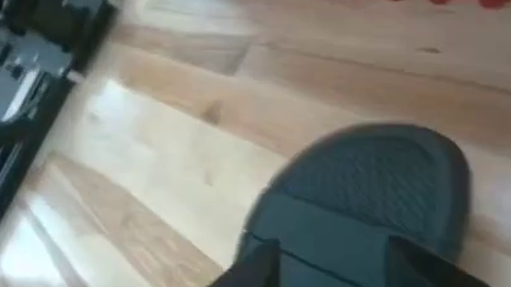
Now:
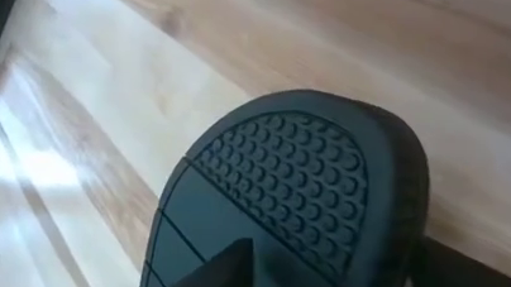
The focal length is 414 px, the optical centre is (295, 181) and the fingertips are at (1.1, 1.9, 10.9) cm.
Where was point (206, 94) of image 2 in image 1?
[249, 163]
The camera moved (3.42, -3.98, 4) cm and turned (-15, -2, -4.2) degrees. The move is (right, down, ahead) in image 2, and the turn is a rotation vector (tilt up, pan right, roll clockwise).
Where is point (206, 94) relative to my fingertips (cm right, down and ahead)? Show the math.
Same point in image 1: (249, 163)
Lens distortion: small
With the camera's turn undone = (249, 163) rotated by (15, 2, 4.2) degrees = (267, 48)
Disparity in x = 267 - 206 = 61 px
Pixels from centre = 267 - 295 = -28 px
Depth = (focal length * move right - pixels from centre * move ahead) / disparity = (414 * 3.42 - (-28) * 4) / 61 = (1415.88 - (-112)) / 61 = 1527.88 / 61 = 25.0 cm
Right of the camera = (x - centre x) * depth / focal length = (206 - 295) * 25.0 / 414 = -5.4 cm
Down from the camera = (y - centre y) * depth / focal length = (94 - 181) * 25.0 / 414 = -5.3 cm
From the fingertips = (right, down, depth) - fingertips = (-5.4, -5.3, 25.0) - (1.1, 1.9, 10.9) = (-6.5, -7.2, 14.1) cm
Between the fingers? no
